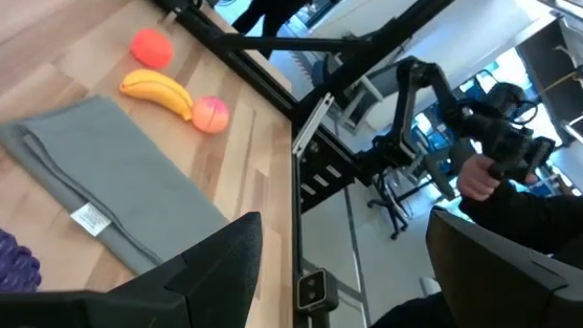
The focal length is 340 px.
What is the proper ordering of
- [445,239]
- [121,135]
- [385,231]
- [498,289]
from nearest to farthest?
[498,289]
[445,239]
[121,135]
[385,231]

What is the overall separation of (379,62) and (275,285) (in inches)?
19.67

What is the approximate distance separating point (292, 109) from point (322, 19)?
325.6cm

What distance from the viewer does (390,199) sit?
3302mm

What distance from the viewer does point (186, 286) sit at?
0.203 feet

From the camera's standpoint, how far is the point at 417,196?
12.146ft

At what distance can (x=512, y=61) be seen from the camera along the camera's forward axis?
3605 millimetres

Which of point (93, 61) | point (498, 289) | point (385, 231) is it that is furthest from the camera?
point (385, 231)

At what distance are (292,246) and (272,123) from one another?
0.926ft

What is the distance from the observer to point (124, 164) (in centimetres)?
34.7

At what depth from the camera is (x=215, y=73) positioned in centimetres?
62.1

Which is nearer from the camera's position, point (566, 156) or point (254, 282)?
point (254, 282)

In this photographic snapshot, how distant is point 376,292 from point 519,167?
2001 mm

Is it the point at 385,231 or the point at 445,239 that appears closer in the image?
the point at 445,239

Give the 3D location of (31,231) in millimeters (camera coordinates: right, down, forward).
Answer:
(-195, 50, 265)

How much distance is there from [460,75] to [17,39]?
4.075 meters

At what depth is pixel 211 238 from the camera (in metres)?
0.086

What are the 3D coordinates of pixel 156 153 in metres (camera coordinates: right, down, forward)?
(-0.149, -0.012, 0.386)

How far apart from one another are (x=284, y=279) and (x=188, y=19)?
485mm

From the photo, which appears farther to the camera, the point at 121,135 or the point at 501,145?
the point at 501,145

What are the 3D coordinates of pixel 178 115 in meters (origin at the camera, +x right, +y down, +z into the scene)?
(-0.154, -0.066, 0.474)

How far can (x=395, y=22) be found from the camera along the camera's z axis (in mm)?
660

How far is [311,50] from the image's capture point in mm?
659
